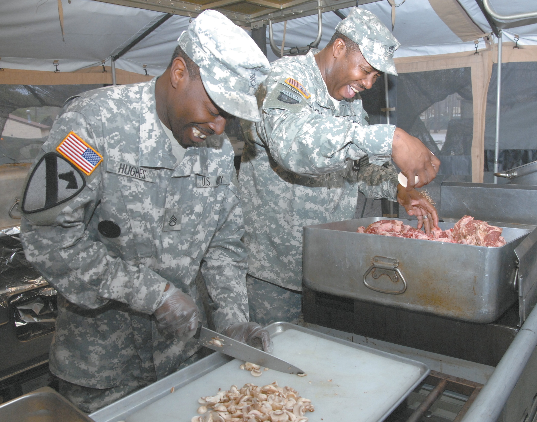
Give me the depth of the clear plastic glove seen at 177,313.
1) 0.6 m 2) 1.3 m
2

How far back from the lens is the chef's knife?
1) 1.3 m 2) 1.9 m 3) 2.8 m
1

How far is the clear plastic glove seen at 177,313 located from the camouflage patrol cap seen at 226,63?
1) 0.5 m 2) 1.7 m 3) 1.0 m 4) 3.1 m
1

The camouflage patrol cap seen at 226,63 — depth?
1) 2.2 m 2) 3.8 m 3) 1.2 m
3

The point at 344,82 is it farther from camera than the pile of sliced mushrooms?
1) Yes 2) No
1

whats closer to the camera the point at 269,277 or the point at 330,125
1) the point at 269,277 2) the point at 330,125
2

Is the point at 112,178 less than 0.94 m out from the lens?
1) No 2) Yes
1

